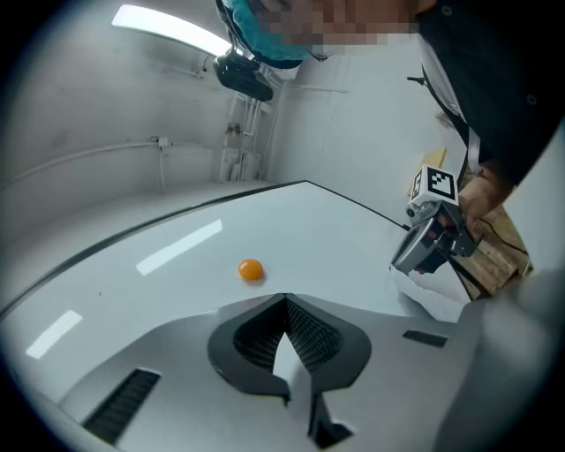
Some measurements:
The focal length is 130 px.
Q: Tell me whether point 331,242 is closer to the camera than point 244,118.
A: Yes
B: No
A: A
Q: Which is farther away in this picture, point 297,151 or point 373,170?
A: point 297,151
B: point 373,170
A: A
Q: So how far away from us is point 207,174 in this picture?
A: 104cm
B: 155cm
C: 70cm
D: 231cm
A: B
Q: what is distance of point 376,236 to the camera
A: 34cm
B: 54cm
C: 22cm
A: A
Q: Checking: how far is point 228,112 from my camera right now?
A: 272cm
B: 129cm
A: B
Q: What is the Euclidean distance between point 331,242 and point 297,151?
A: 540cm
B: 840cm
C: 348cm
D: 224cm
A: D
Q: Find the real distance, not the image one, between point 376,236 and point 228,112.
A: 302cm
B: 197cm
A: B
